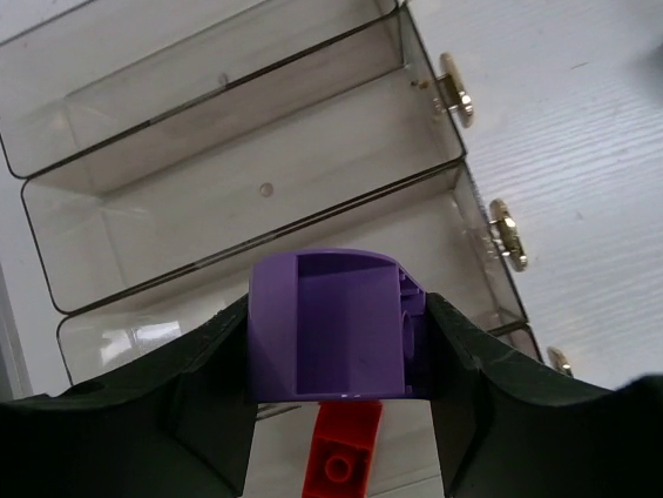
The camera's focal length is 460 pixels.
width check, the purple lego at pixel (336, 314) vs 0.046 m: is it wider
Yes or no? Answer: no
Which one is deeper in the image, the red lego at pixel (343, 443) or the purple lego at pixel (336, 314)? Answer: red lego
